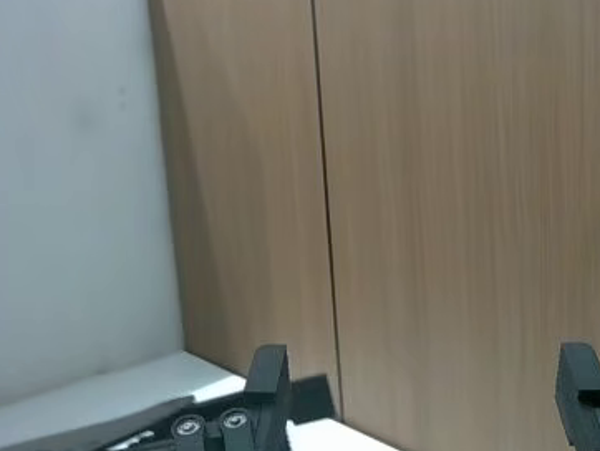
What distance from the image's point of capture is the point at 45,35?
2.729ft

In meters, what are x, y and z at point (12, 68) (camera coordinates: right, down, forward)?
(-0.337, -0.186, 0.813)

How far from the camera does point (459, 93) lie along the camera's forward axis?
0.523 metres

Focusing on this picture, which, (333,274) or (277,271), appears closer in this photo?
(333,274)

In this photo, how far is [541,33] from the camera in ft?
1.489

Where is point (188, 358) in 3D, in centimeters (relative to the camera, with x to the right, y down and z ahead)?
(-15.7, 19.1, 96.1)

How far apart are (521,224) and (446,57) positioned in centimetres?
15.2

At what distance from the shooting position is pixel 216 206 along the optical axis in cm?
87.2

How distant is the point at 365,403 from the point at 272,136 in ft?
1.023

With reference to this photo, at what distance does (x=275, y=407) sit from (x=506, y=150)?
39.1 centimetres

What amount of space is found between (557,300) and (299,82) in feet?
1.163

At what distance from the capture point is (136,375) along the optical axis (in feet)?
3.006

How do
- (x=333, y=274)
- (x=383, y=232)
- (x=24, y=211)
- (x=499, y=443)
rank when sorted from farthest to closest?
(x=24, y=211)
(x=333, y=274)
(x=383, y=232)
(x=499, y=443)

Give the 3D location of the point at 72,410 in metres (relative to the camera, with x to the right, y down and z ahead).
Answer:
(-0.273, 0.224, 0.829)

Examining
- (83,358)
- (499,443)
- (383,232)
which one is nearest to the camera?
(499,443)

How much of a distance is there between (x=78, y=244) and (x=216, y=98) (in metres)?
0.268

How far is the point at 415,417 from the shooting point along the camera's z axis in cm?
64.0

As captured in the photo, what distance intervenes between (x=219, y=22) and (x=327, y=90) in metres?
0.206

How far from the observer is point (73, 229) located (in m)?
0.884

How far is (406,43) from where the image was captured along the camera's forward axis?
1.840ft

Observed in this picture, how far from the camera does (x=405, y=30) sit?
1.837 ft

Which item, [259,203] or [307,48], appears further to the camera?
[259,203]
